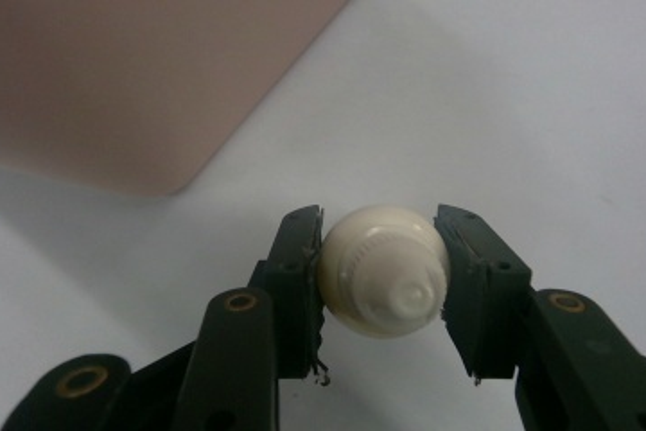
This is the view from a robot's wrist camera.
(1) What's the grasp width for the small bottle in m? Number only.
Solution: 0.027
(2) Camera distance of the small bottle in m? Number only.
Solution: 0.077
